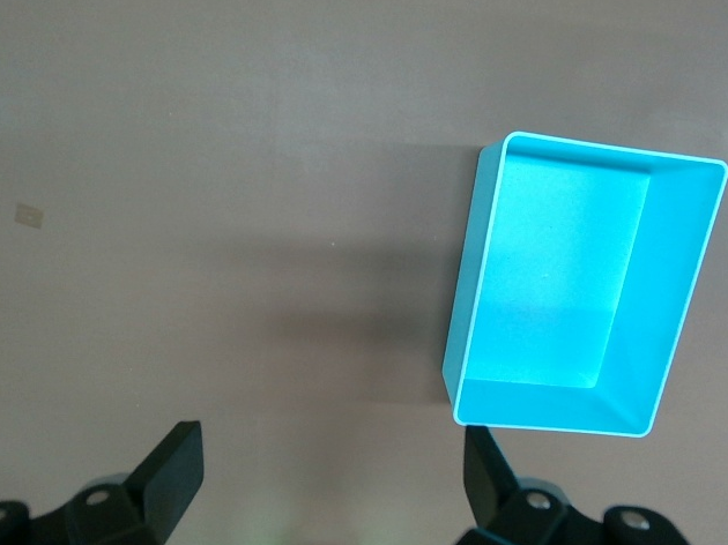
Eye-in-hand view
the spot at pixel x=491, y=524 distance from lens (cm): 9.8
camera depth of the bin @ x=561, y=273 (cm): 56.8
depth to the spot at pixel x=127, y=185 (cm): 51.7
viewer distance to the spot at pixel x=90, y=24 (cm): 47.7
